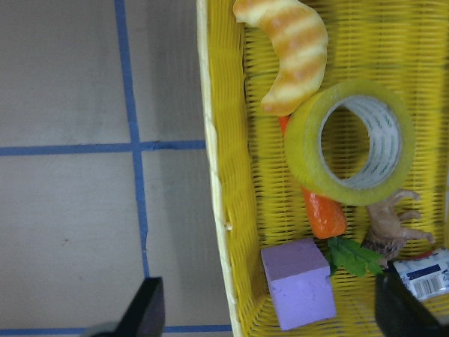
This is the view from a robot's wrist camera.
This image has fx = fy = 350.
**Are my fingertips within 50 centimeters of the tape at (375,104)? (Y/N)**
Y

